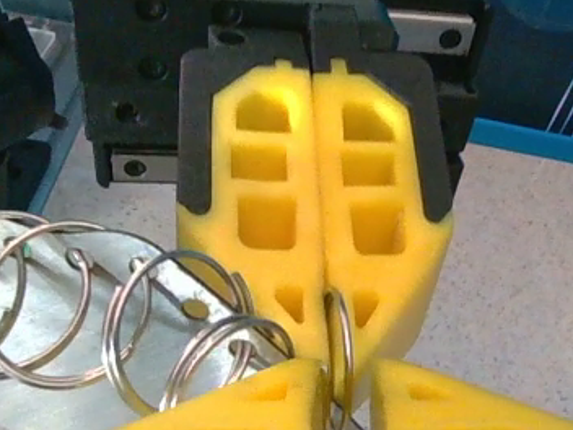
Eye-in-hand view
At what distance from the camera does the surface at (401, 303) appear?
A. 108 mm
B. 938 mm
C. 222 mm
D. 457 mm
A. 108 mm
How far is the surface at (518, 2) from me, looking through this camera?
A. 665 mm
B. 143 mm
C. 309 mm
A. 665 mm
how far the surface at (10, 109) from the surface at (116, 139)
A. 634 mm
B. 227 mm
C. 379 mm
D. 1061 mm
B. 227 mm
